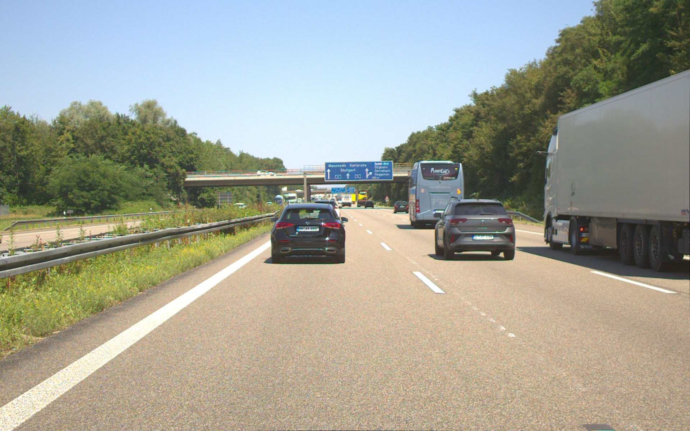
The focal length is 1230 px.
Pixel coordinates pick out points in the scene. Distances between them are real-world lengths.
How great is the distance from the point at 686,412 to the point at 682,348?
3.96 m

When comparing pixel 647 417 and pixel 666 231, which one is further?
pixel 666 231

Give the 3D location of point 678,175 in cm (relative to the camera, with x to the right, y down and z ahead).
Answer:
(676, -71, 2479)

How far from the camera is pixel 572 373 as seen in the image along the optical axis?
11.0 metres

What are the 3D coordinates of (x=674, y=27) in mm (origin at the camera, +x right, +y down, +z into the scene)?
(17621, -9704, 65400)

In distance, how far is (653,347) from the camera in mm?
12764

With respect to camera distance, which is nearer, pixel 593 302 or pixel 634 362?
pixel 634 362

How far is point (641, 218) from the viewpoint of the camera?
1090 inches

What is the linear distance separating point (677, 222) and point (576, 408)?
16709 millimetres

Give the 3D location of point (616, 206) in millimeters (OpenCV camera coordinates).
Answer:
(6691, -115, 30118)

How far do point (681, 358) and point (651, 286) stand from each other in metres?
9.94

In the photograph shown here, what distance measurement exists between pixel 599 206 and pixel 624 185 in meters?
2.88

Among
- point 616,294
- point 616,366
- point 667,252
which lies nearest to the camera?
point 616,366

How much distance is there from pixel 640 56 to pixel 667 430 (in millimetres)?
61662

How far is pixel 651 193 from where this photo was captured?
26841mm

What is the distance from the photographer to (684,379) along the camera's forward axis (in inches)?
413

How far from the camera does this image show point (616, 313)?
1675cm

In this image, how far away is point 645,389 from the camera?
10.0 metres

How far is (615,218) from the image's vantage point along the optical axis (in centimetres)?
3056

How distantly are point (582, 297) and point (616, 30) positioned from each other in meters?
62.6

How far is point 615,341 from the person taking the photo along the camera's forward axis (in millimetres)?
13484

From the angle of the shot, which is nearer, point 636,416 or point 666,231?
point 636,416

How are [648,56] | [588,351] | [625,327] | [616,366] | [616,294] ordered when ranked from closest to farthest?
[616,366] → [588,351] → [625,327] → [616,294] → [648,56]
